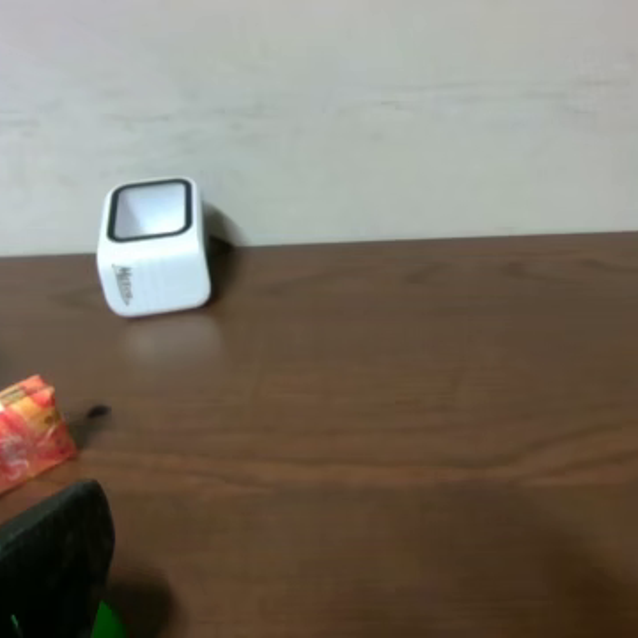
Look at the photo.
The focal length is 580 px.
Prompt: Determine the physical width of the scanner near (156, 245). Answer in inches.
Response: 3.5

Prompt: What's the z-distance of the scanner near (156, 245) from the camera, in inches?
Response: 18.6

